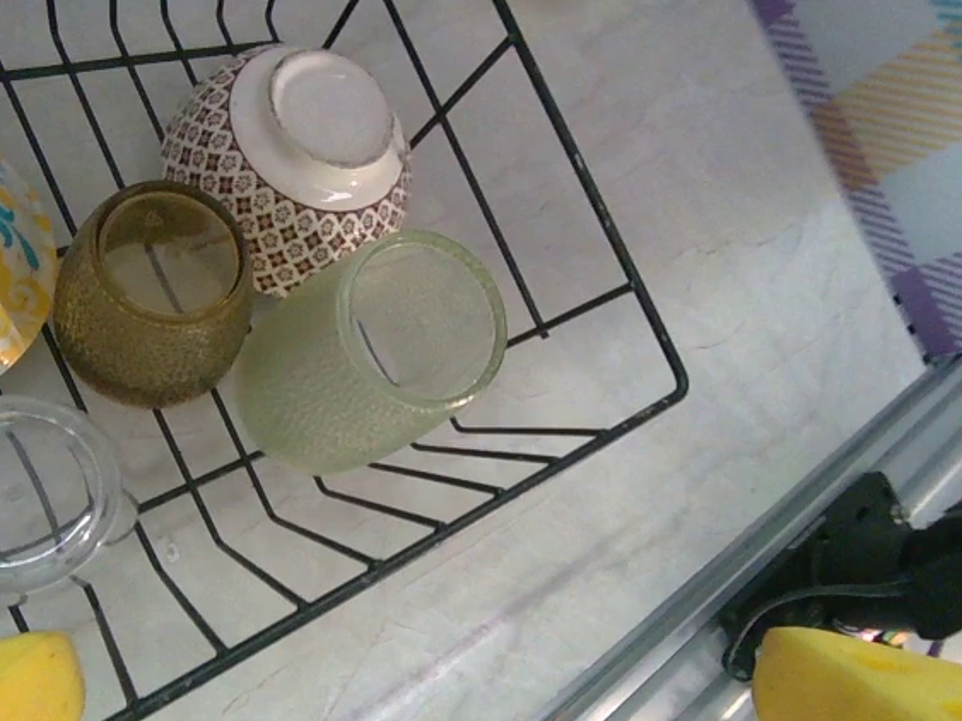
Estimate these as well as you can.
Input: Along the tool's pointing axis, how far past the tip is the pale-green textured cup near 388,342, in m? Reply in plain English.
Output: The pale-green textured cup near 388,342: 0.121 metres.
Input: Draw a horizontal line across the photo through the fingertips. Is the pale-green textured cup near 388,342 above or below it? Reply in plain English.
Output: In the photo, the pale-green textured cup near 388,342 is above the fingertips.
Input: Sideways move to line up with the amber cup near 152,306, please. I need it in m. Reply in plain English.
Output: My estimate is 0.081 metres to the left.
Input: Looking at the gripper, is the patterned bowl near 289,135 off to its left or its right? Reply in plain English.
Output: Left, as far as I can tell.
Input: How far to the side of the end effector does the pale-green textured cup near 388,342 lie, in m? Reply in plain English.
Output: Roughly 0.007 metres to the left.
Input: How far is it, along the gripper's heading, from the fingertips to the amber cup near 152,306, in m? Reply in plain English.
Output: 0.134 metres forward.
